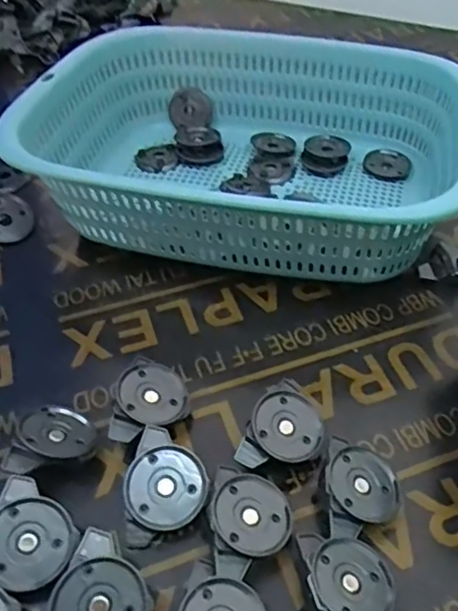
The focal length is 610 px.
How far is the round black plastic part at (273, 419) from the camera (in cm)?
35.3
